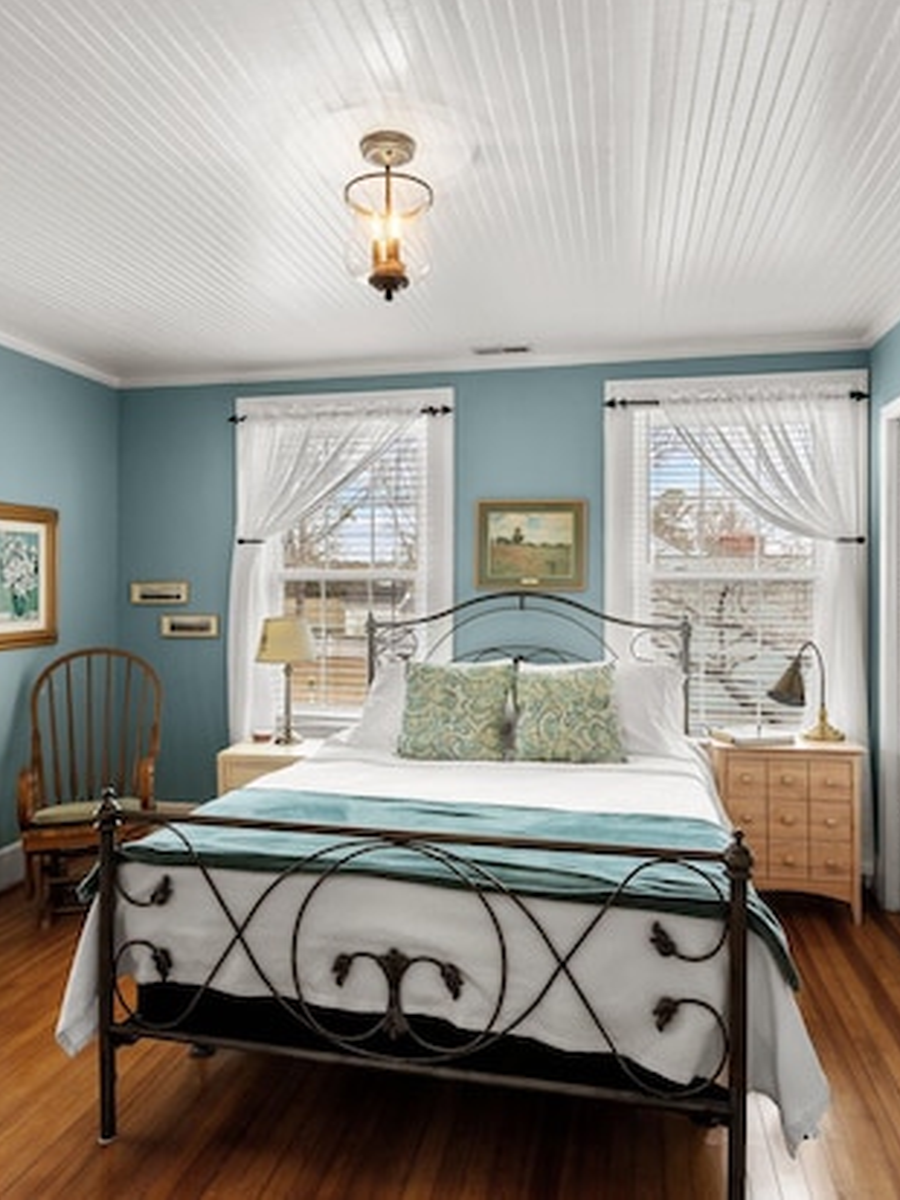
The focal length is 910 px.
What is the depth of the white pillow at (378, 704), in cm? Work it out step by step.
Edges: (395, 660), (368, 751)
True span ≈ 41.2 cm
Span in the image = √((395 - 368)² + (751 - 660)²) = 95 px
Distance from the camera = focal length · true span / span in the image = 910 · 41.2 / 95 = 394.7 cm
